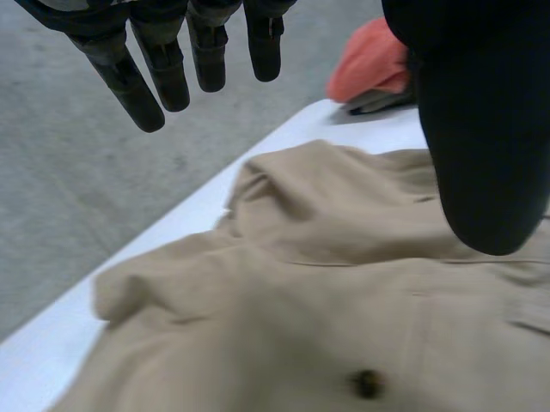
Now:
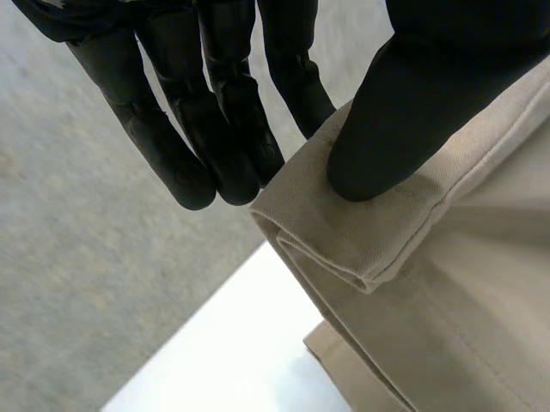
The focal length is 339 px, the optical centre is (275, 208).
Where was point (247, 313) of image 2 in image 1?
[65, 343]
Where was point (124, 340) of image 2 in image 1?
out of view
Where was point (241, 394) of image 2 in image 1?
out of view
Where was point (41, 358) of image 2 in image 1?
out of view
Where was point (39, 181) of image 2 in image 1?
out of view
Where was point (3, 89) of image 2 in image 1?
out of view
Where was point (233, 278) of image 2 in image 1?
[65, 301]
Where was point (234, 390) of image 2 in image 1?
out of view
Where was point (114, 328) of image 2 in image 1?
out of view
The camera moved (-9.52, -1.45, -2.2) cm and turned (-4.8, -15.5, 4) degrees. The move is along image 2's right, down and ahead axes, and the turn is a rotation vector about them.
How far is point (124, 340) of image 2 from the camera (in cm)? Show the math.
Same point in image 1: out of view, so can't triangulate
Estimated depth: about 60.9 cm
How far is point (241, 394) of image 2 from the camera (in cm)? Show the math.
Same point in image 1: out of view, so can't triangulate
Estimated depth: about 41.3 cm
